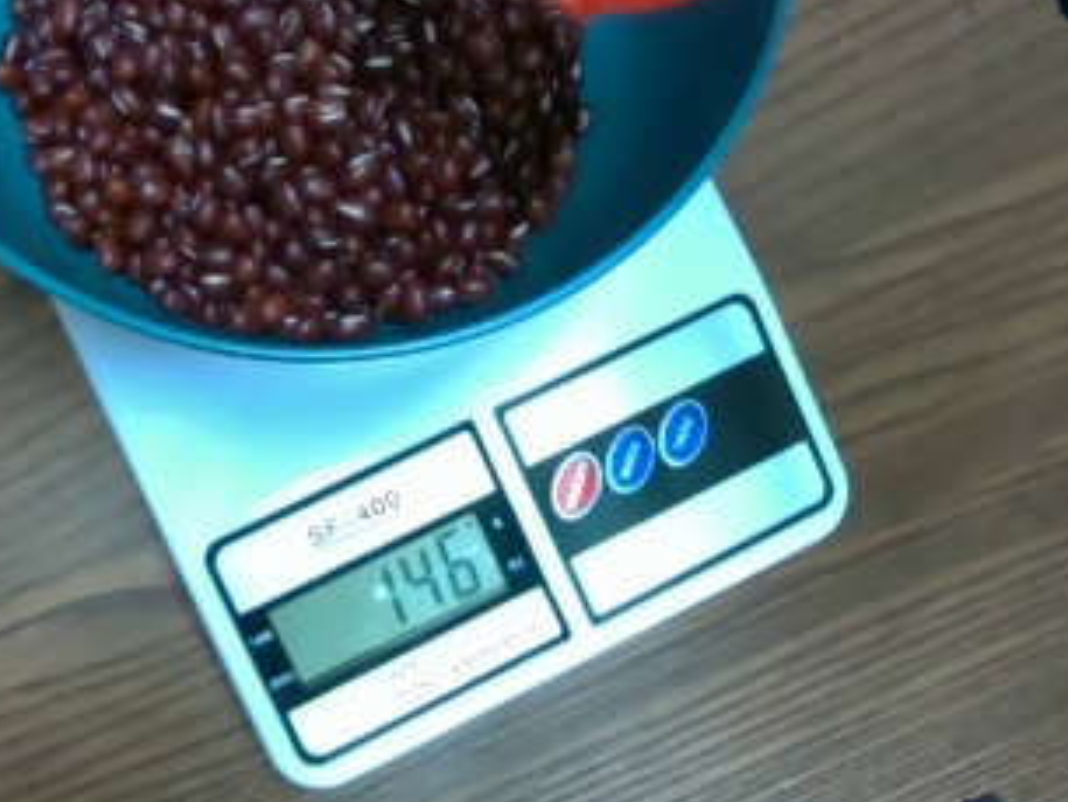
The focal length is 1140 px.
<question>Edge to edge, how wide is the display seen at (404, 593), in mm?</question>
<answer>19</answer>
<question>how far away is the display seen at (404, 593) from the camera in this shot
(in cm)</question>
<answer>26.1</answer>
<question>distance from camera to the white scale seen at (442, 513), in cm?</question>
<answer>26.0</answer>
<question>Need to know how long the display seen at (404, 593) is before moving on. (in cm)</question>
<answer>5.3</answer>
